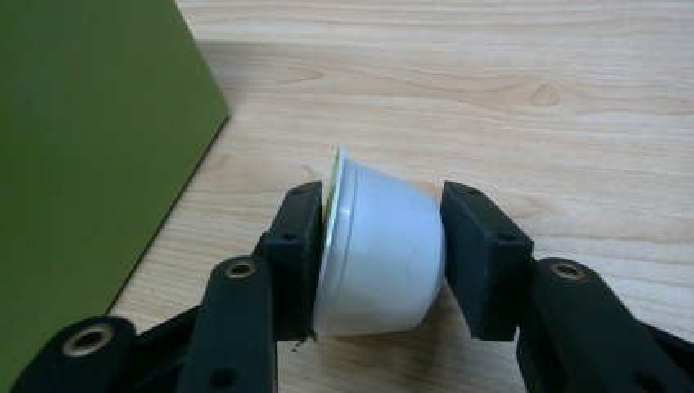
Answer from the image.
Checking the small white cup at pixel (378, 249) against the green lid at pixel (90, 154), the farther from the camera turns out to be the green lid.
The camera sees the point at (375, 123) at a depth of 16 cm.
Along the camera's viewing axis, the point at (40, 269) is 10 cm out.
Of the point at (614, 22) and the point at (56, 289), the more distant from the viewpoint is the point at (614, 22).
The point at (171, 266) lies at roughly 13 cm from the camera.
As for the point at (146, 85) and the point at (36, 108), the farther away is the point at (146, 85).
